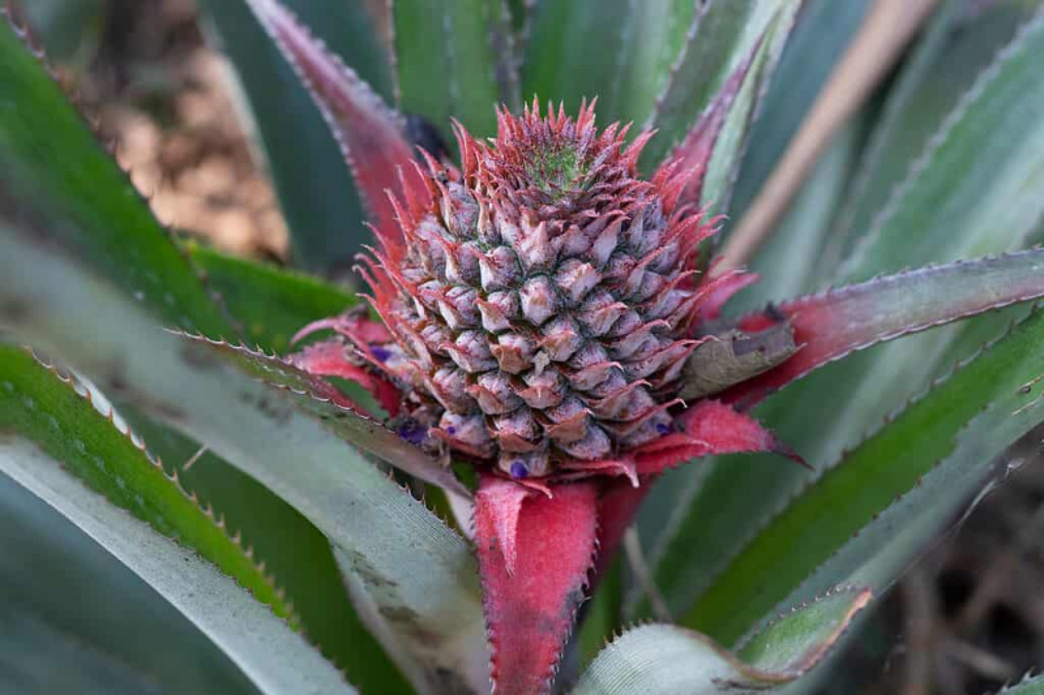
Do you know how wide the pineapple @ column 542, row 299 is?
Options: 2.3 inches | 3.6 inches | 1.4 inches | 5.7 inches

3.6 inches

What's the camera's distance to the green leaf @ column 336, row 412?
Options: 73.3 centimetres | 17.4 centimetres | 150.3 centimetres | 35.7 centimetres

35.7 centimetres

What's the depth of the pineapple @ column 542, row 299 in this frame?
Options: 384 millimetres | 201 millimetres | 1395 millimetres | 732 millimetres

384 millimetres

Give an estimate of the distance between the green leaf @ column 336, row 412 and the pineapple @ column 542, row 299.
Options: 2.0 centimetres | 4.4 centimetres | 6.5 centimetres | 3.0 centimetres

6.5 centimetres

